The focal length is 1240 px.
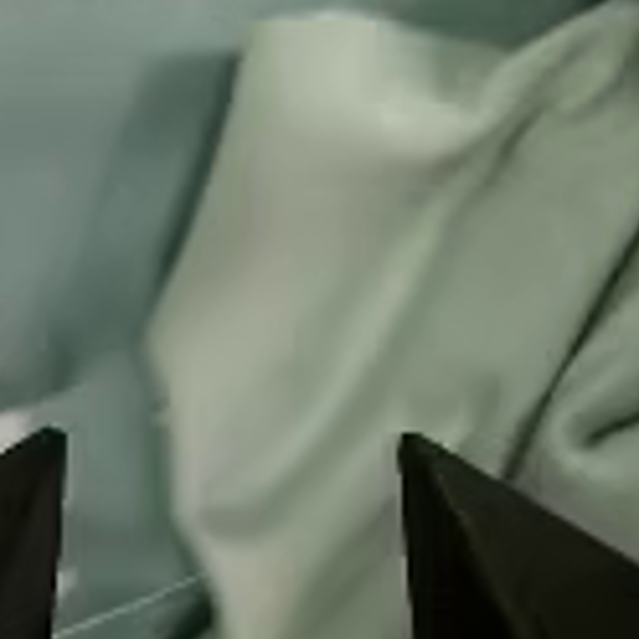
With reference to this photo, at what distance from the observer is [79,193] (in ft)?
0.541

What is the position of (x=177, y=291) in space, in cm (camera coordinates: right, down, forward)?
(-2.1, -0.4, 18.6)

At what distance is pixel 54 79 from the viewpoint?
15.3cm

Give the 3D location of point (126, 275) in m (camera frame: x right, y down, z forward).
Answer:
(-0.028, -0.006, 0.179)

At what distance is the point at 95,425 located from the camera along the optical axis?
18.9cm

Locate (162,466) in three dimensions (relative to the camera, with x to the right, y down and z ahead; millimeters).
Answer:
(-26, 24, 203)

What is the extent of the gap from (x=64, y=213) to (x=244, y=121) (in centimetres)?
2.9

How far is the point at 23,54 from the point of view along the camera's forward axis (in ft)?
0.485

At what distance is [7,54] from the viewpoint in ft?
0.480

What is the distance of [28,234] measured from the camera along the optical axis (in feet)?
0.533

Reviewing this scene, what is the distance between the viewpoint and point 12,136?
6.01 inches

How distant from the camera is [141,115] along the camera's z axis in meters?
0.165

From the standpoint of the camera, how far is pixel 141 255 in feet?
0.586

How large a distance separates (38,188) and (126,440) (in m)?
0.051
